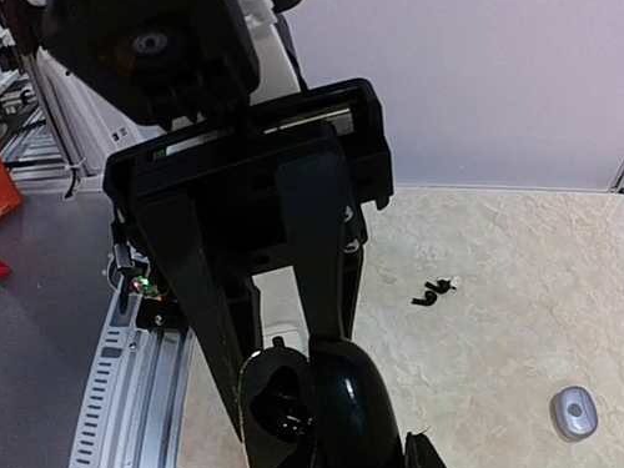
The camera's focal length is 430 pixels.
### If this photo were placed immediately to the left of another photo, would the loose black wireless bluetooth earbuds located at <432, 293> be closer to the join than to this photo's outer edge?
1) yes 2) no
1

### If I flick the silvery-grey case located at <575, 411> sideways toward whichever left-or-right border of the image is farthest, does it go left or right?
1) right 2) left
2

